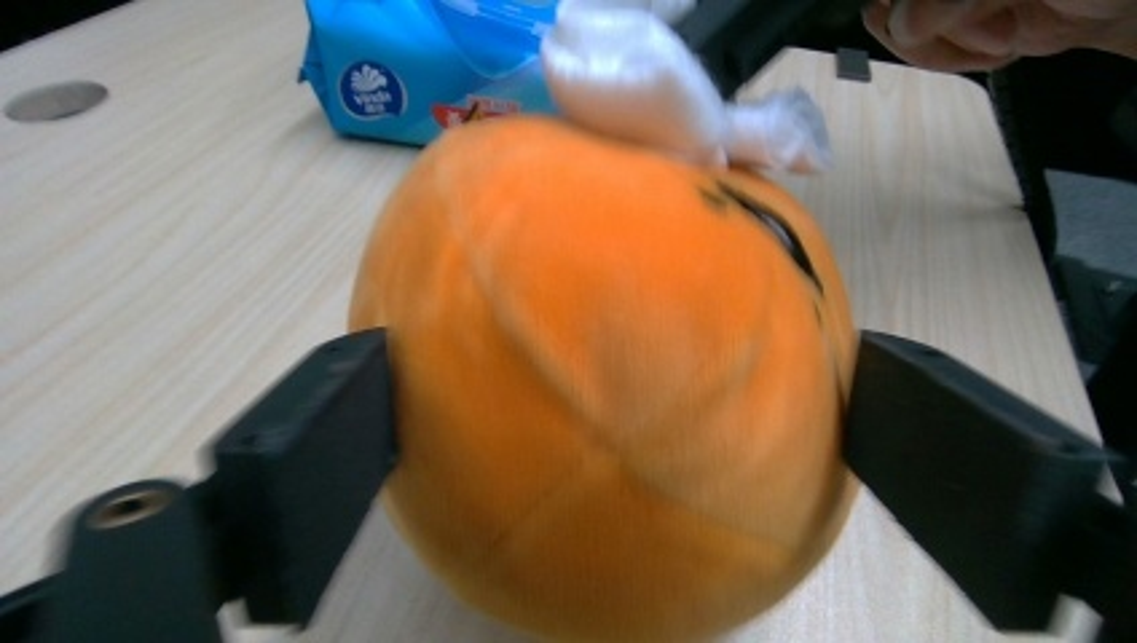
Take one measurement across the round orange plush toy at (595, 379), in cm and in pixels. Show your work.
True size: about 7.3 cm
Edge pixels: (395, 379), (848, 379)
Size in the image = 848 - 395 = 453 px
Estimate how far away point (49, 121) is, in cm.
31.3
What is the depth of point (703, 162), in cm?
11.5
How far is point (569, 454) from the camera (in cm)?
7.8
